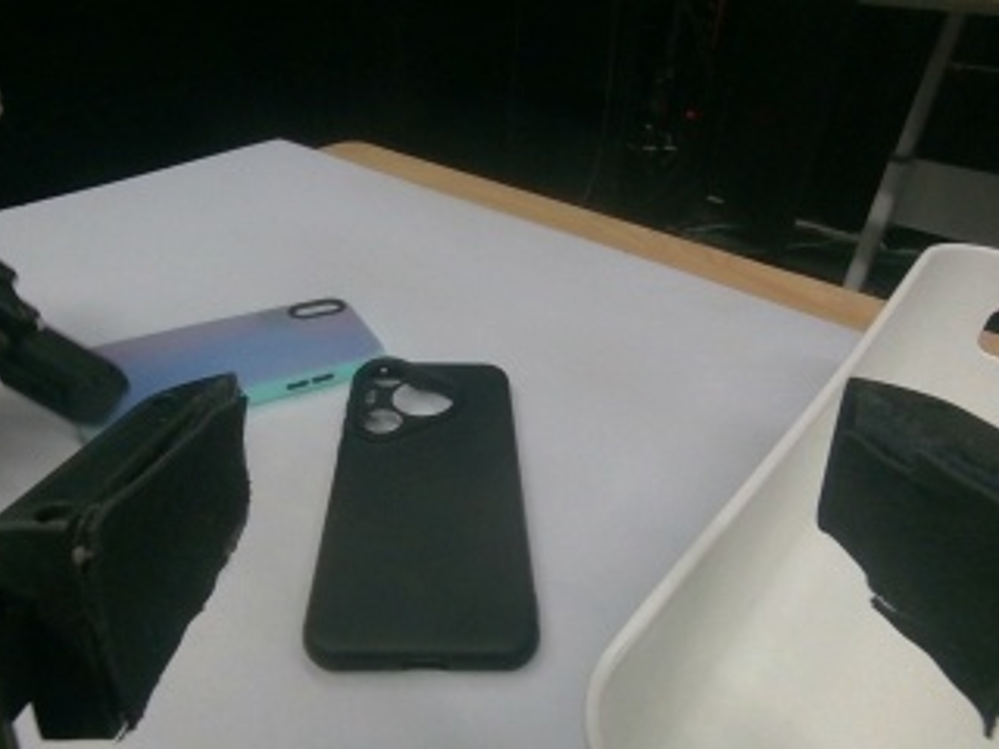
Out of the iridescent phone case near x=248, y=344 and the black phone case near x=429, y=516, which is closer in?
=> It's the black phone case.
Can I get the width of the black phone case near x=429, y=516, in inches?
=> Looks like 2.9 inches.
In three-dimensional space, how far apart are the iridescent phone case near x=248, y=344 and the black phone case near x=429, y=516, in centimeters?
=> That's roughly 16.6 centimeters.
